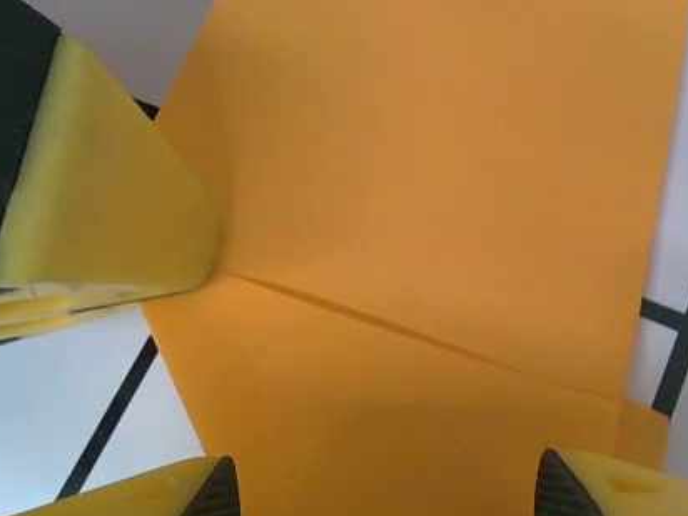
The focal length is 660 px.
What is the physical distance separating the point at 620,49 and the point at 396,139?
5.5 centimetres

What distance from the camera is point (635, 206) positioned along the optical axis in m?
0.13

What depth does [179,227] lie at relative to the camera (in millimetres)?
119

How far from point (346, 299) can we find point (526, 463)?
0.05 metres

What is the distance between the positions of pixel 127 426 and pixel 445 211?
0.08 m

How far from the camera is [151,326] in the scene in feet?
0.48

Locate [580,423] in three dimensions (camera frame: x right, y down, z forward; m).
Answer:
(0.045, 0.031, 0.123)

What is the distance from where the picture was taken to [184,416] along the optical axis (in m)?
0.14

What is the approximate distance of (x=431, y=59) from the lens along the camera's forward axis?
15.5 cm

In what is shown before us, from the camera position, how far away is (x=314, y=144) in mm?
154

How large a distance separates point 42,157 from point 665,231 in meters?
0.11

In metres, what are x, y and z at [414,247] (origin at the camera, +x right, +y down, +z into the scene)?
(0.015, -0.002, 0.141)

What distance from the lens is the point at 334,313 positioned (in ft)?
0.46

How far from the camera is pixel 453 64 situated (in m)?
0.15

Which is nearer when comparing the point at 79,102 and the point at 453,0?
the point at 79,102

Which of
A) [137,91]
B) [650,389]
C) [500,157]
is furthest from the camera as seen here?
[137,91]

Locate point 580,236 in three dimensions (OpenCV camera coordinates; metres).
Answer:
(0.049, -0.005, 0.135)

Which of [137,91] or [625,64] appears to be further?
[137,91]

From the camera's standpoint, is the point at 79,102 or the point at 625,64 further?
the point at 625,64

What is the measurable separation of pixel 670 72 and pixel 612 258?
0.05 m

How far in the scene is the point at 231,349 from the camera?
0.14 metres

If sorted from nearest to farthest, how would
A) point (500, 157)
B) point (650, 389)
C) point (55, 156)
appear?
1. point (55, 156)
2. point (650, 389)
3. point (500, 157)
